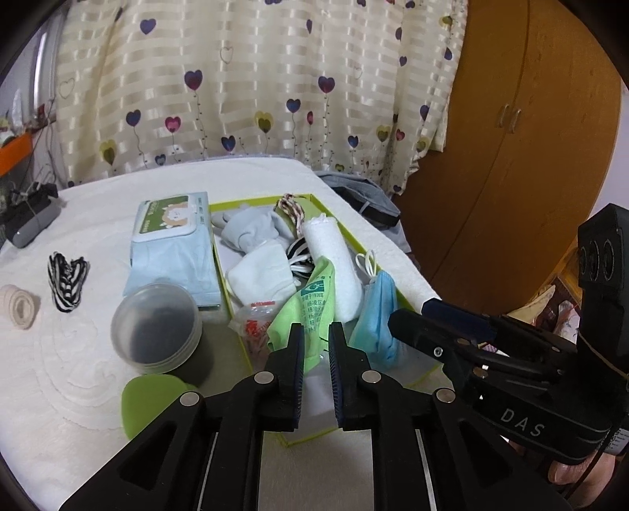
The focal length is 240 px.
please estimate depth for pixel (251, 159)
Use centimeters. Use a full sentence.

The range from the camera to pixel (251, 159) is 49.8 cm.

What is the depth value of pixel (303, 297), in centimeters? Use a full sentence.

Pixel (303, 297) sits 17.3 cm from the camera.

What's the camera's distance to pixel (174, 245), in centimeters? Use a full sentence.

Seen from the camera, pixel (174, 245) lies at a depth of 17.8 cm.

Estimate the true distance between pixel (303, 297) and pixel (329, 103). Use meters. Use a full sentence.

A string stretched from pixel (303, 297) to pixel (329, 103) would measure 0.793 m.

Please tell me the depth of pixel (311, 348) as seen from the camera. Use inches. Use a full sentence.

The camera is separated from pixel (311, 348) by 6.6 in.

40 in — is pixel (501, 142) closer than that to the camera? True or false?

true

